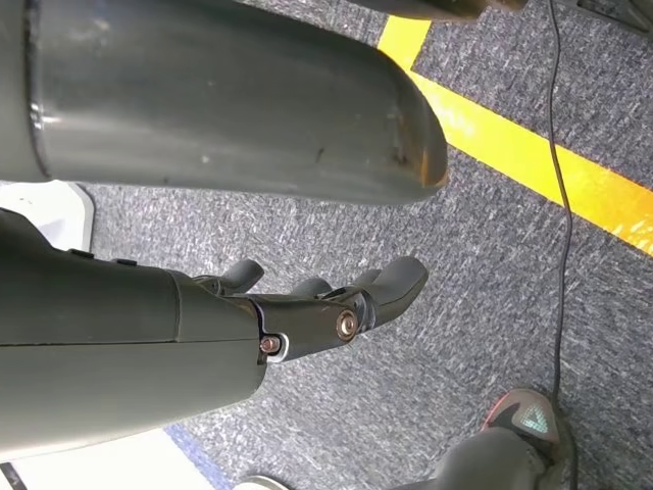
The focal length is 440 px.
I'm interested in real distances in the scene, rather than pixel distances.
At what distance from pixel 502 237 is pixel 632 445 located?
281mm

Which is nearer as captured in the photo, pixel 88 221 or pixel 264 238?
pixel 264 238

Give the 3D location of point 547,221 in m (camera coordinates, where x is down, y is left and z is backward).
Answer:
(-0.027, -0.250, -0.510)

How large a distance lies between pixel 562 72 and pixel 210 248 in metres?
0.618

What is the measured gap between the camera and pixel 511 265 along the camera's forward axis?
1.782ft

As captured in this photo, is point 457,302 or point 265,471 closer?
point 457,302

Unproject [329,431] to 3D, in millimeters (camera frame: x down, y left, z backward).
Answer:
(334, -4, -782)

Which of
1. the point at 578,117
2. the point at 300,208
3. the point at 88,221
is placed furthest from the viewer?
the point at 88,221

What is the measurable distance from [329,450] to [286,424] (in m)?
0.099

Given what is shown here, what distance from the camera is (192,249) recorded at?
860mm

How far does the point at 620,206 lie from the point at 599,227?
0.028 m

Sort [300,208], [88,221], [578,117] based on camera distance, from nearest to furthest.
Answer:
1. [578,117]
2. [300,208]
3. [88,221]

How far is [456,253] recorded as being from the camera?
1.891 ft

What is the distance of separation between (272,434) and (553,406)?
535 millimetres

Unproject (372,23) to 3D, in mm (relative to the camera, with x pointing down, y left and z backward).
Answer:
(-280, -58, -561)

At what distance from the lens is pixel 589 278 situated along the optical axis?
0.500 metres

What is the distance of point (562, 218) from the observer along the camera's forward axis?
19.73 inches

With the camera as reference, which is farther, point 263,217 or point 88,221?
point 88,221

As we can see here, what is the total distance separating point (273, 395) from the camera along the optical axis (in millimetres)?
840

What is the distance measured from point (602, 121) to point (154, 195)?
76.6 centimetres

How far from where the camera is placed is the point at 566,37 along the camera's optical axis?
456 millimetres

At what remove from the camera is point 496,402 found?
59.8 centimetres

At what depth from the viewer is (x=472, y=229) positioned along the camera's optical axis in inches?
21.94
